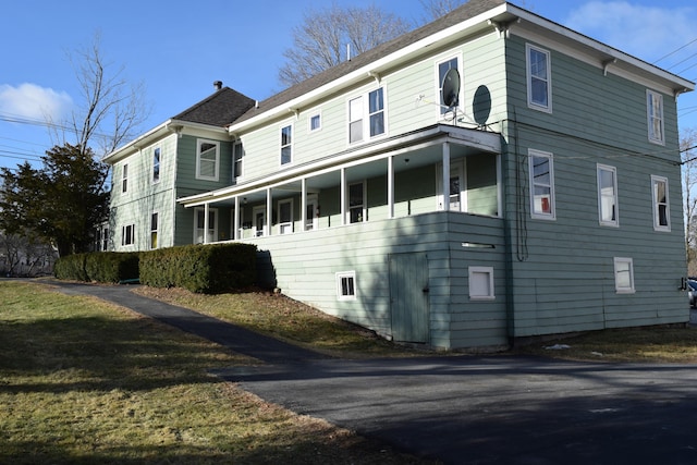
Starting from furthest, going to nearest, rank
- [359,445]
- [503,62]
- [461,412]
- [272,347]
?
1. [503,62]
2. [272,347]
3. [461,412]
4. [359,445]

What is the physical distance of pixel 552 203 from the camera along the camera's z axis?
14.3 meters

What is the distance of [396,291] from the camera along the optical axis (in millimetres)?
13086

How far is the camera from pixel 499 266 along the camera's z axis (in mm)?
13141

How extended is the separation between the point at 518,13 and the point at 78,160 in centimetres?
2378

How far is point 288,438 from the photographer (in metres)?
5.35

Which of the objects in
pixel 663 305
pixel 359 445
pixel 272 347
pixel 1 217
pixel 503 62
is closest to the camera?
pixel 359 445

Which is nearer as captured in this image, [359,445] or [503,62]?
[359,445]

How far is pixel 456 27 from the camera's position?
1415 cm

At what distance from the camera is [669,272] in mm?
17328

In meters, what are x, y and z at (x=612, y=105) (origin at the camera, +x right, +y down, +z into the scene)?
(7.57, -3.65, 16.27)

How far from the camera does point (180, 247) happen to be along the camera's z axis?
1791 cm

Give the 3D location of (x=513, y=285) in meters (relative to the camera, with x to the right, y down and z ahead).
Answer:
(3.79, 1.22, 13.02)

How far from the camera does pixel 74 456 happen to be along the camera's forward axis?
489cm

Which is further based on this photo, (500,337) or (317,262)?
(317,262)

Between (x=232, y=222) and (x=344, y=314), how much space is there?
413 inches

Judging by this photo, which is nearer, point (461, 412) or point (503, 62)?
point (461, 412)

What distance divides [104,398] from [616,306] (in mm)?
13342

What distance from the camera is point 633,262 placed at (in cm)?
1619

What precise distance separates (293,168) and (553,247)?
7523 millimetres

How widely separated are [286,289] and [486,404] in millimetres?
10477

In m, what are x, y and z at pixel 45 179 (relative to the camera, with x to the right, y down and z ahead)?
(-15.31, -2.69, 28.62)

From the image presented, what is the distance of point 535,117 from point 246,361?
926cm
